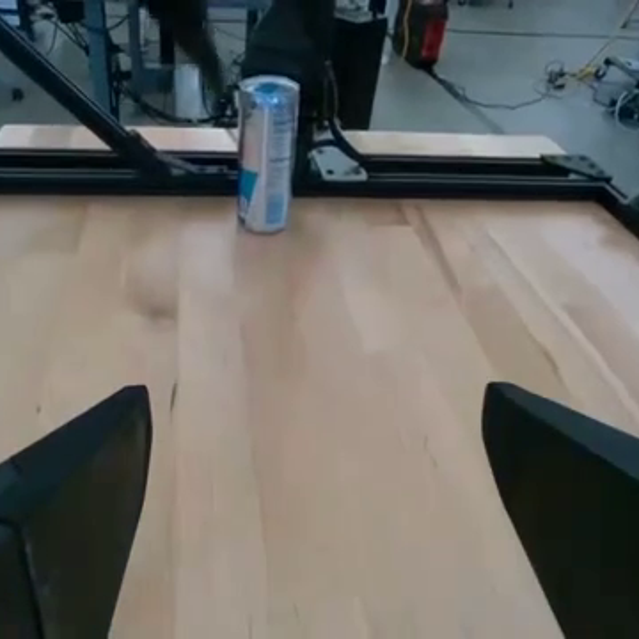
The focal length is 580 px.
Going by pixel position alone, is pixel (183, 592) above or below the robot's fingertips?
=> Below.
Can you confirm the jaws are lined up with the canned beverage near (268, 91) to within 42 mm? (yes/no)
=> No.
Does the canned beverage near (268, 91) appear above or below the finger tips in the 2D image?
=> Above.
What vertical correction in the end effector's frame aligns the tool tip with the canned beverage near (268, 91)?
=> 62 mm up.
